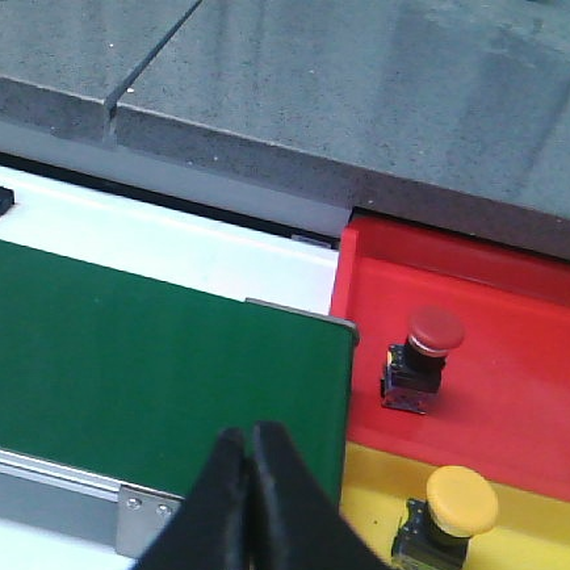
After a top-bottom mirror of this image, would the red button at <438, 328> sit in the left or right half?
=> Right
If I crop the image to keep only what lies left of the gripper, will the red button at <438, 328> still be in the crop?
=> No
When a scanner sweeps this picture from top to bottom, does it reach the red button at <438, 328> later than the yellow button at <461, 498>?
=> No
